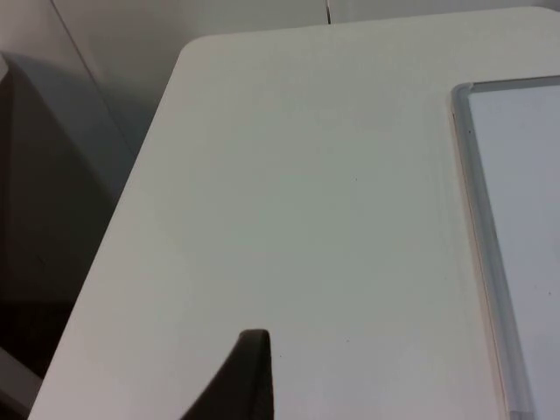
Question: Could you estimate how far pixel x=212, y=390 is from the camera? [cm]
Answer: 9.1cm.

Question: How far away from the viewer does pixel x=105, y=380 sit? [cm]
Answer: 43.2cm.

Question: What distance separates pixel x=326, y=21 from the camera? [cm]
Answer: 74.3cm.

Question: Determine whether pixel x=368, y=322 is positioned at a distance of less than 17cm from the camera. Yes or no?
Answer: No.

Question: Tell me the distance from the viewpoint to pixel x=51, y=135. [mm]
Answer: 966mm.

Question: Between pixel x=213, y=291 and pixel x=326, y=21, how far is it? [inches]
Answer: 17.6in.

